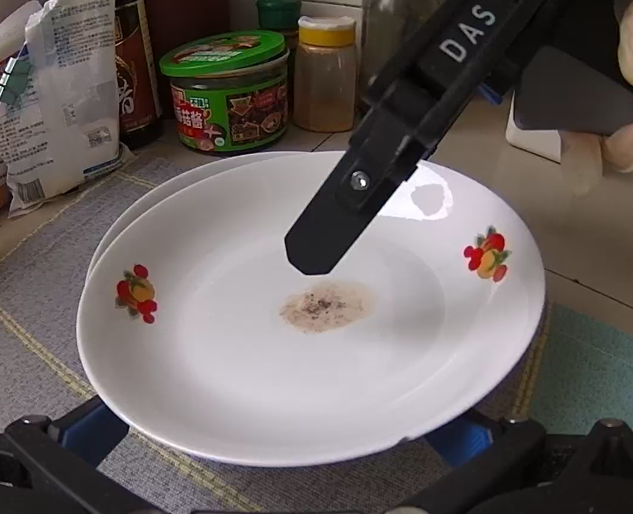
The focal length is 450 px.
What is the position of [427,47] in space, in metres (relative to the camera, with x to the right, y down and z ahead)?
(0.026, -0.048, 0.091)

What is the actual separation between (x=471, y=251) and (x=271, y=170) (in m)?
0.11

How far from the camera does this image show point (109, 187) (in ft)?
1.00

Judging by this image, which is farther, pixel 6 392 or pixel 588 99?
pixel 6 392

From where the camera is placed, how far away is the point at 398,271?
19.0cm

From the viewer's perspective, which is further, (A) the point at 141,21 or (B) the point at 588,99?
(A) the point at 141,21

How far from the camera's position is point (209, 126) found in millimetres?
323

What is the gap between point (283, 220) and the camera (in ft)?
0.70

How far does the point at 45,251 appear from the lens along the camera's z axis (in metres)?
0.25

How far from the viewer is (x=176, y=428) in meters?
0.11

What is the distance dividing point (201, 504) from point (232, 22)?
43.4 cm

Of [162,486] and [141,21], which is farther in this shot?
[141,21]

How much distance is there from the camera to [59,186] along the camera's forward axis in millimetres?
292

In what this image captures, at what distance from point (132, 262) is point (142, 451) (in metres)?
0.08

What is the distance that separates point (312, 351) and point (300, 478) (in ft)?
0.17

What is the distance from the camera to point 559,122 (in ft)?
0.49

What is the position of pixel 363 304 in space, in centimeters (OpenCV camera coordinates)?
(1.9, 1.9, 17.9)

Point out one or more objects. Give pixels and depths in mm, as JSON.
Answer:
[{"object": "woven grey mat", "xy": [2, 326], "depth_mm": 206}]
